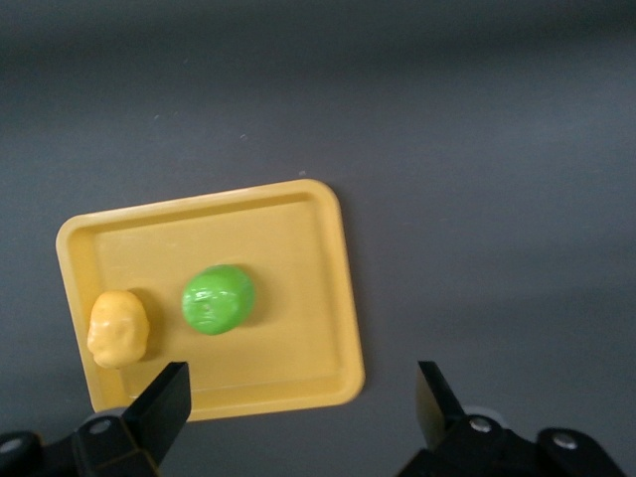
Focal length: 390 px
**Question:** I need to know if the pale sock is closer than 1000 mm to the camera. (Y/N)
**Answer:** I can't see the pale sock here.

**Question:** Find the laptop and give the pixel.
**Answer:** This image doesn't seem to have a laptop in it.

